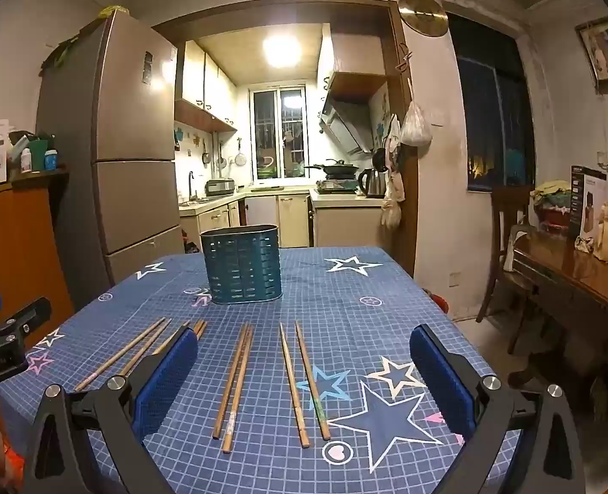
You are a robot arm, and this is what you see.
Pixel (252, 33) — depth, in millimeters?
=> 1749 millimeters.
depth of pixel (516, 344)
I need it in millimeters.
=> 1143 millimeters.
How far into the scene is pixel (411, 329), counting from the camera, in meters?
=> 0.374 meters.
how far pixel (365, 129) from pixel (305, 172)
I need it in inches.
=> 61.8 inches.
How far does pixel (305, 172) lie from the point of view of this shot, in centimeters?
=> 357.7 centimeters.
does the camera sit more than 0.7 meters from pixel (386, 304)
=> No.
